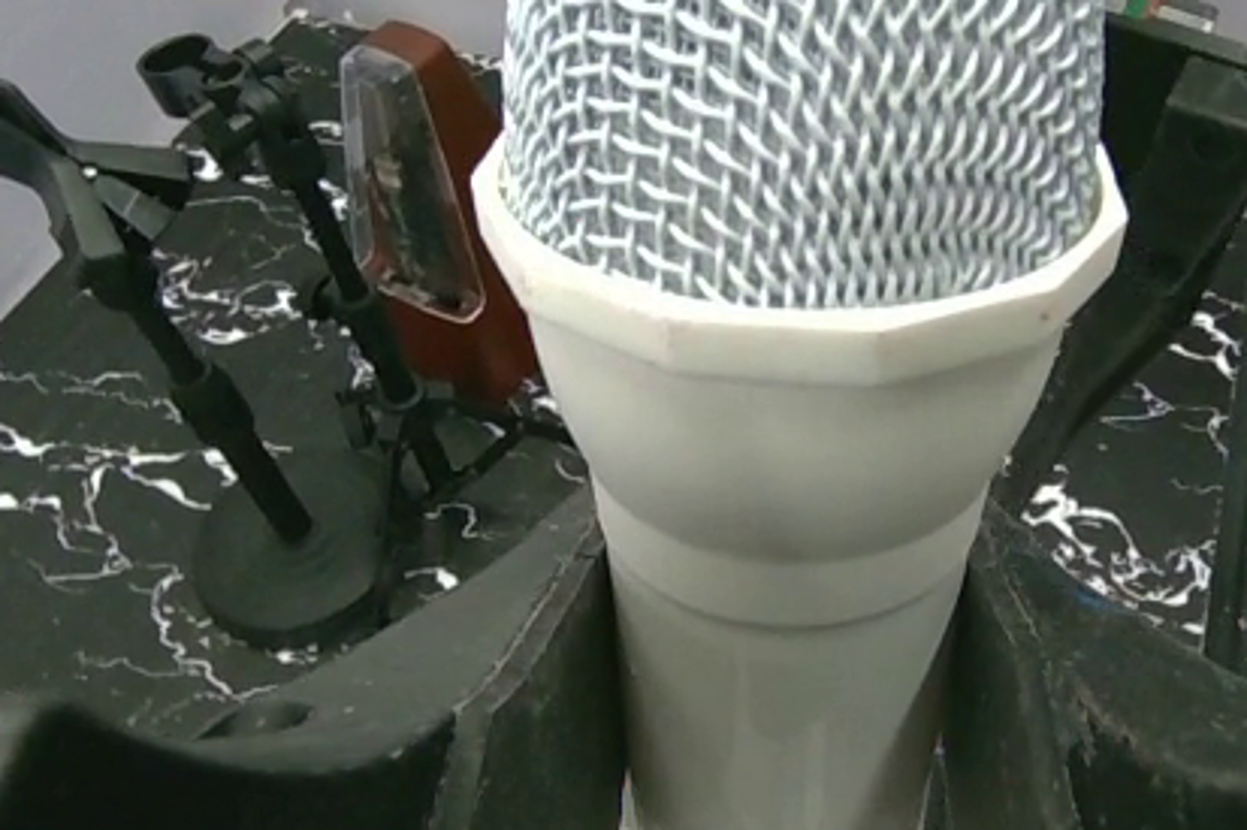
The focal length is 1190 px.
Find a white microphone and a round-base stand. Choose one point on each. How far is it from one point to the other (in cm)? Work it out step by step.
White microphone: at (801, 206), depth: about 7.4 cm
Round-base stand: at (276, 593), depth: about 57.0 cm
Difference in the image plane: about 28.4 cm
Depth difference = 57.0 - 7.4 = 49.6 cm
Distance = sqrt(difference in the image plane^2 + depth difference^2) = sqrt(28.4^2 + 49.6^2) = 57.2 cm
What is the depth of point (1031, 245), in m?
0.082
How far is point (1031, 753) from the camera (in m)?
0.089
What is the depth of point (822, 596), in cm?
9.6
